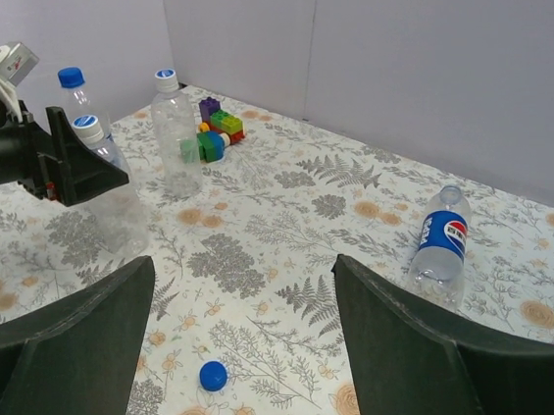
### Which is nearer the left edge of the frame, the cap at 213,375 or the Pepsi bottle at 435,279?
the cap

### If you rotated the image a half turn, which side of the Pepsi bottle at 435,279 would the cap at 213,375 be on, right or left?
right

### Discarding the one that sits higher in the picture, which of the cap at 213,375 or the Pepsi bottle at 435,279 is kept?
the cap

